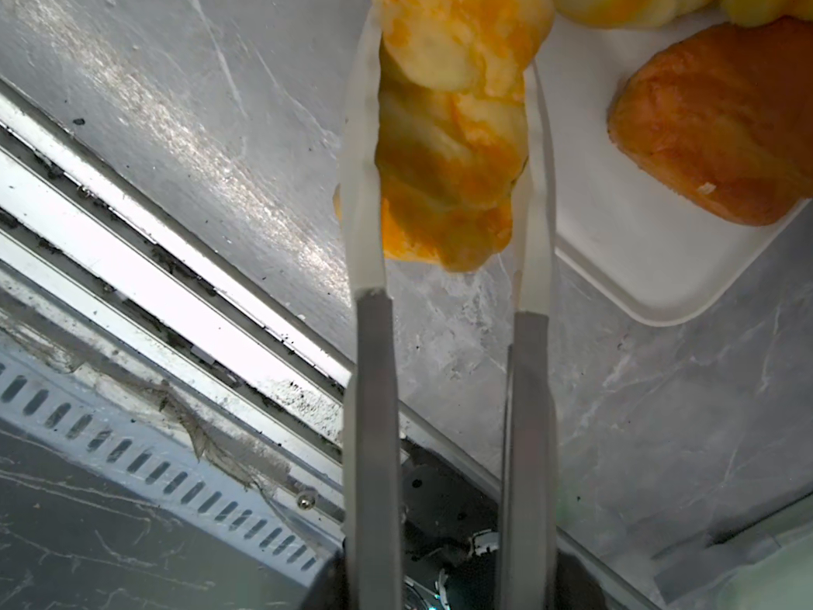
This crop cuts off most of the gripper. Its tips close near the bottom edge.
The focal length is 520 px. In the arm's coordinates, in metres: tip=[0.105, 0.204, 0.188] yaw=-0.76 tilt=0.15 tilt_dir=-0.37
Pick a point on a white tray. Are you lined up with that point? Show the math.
White tray: at (654, 250)
Where the gripper would land: (389, 241)
Gap right in the image ≈ 0.142 m
Gap up in the image ≈ -0.013 m
Image right, in the arm's axes = (cos(yaw), sin(yaw)) = (cos(-0.76), sin(-0.76)) = (0.725, -0.689)
Image up, in the arm's axes = (-sin(yaw), cos(yaw)) = (0.689, 0.725)
Move = gap right × image right + gap up × image up = 0.142 × (0.725, -0.689) + (-0.013) × (0.689, 0.725) = (0.094, -0.107) m
Target = tip + move = (0.105, 0.204) + (0.094, -0.107) = (0.199, 0.097) m
Distance to move = √(0.094² + (-0.107)²) = 0.142 m
Lined up (within 0.02 m)? 0.142 ≥ 0.02, so no
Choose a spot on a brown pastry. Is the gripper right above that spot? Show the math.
Brown pastry: at (742, 117)
Where the gripper would land: (389, 241)
Gap right in the image ≈ 0.150 m
Gap up in the image ≈ 0.057 m
Image right, in the arm's axes = (cos(yaw), sin(yaw)) = (cos(-0.76), sin(-0.76)) = (0.725, -0.689)
Image up, in the arm's axes = (-sin(yaw), cos(yaw)) = (0.689, 0.725)
Move = gap right × image right + gap up × image up = 0.150 × (0.725, -0.689) + 0.057 × (0.689, 0.725) = (0.148, -0.062) m
Target = tip + move = (0.105, 0.204) + (0.148, -0.062) = (0.253, 0.142) m
Distance to move = √(0.148² + (-0.062)²) = 0.160 m
Lined up (within 0.02 m)? 0.160 ≥ 0.02, so no
